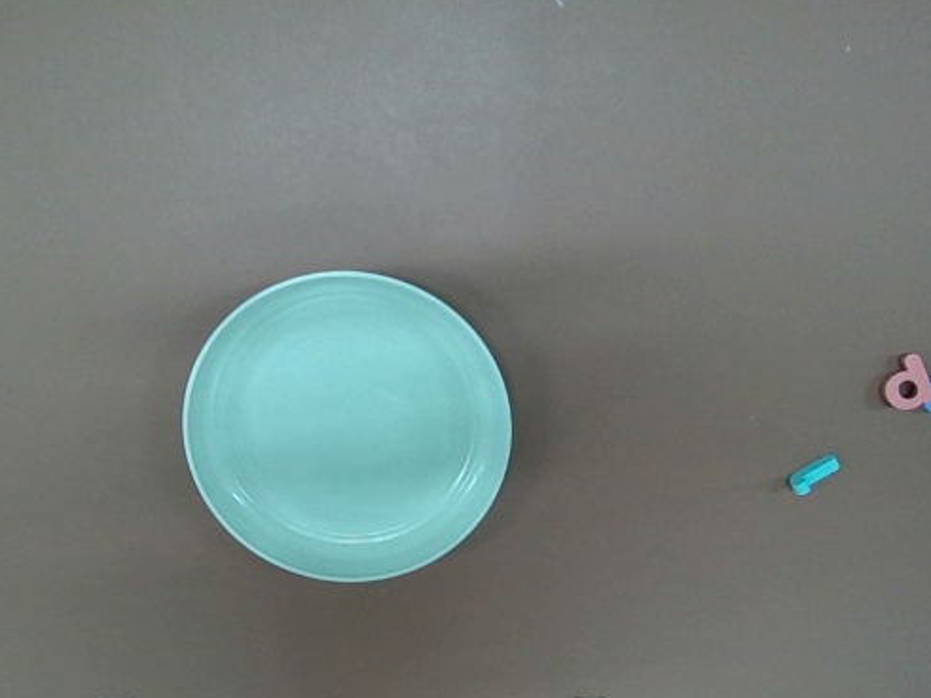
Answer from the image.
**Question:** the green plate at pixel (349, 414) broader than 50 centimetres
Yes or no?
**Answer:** No.

